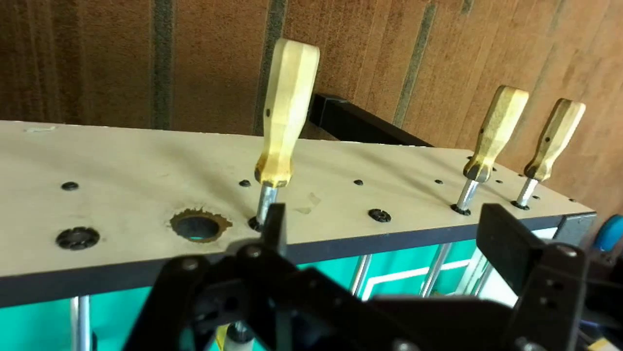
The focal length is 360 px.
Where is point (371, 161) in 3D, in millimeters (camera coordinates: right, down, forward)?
(95, -25, 596)

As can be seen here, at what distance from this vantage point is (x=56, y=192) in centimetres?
31.3

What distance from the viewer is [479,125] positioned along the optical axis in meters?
1.747

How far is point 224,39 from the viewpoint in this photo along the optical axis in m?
1.010

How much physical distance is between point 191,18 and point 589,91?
226.3cm

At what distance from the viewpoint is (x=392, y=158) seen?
640mm

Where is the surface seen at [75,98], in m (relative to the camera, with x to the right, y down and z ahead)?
(-0.605, -0.198, 0.904)

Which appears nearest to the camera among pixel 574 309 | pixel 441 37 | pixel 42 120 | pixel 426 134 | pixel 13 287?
pixel 574 309

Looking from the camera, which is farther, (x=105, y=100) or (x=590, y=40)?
(x=590, y=40)

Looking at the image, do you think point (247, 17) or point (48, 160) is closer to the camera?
point (48, 160)

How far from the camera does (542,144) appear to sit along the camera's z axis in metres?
0.525

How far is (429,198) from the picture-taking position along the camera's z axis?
506 mm

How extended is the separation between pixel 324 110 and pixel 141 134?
77.3 centimetres

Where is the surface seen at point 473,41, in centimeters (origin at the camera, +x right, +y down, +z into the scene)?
(66.3, -56.3, 149.3)

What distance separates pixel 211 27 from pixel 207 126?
0.282m

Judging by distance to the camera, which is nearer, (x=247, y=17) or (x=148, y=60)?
(x=148, y=60)

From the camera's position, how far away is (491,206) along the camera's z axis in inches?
5.91

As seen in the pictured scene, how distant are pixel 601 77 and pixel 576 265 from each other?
2622 mm

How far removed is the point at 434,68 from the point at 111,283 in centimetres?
144.8

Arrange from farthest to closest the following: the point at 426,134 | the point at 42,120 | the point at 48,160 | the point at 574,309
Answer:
the point at 426,134
the point at 42,120
the point at 48,160
the point at 574,309

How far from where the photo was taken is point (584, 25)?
70.83 inches

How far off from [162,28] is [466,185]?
84.5 centimetres

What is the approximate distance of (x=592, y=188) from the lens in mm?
2713
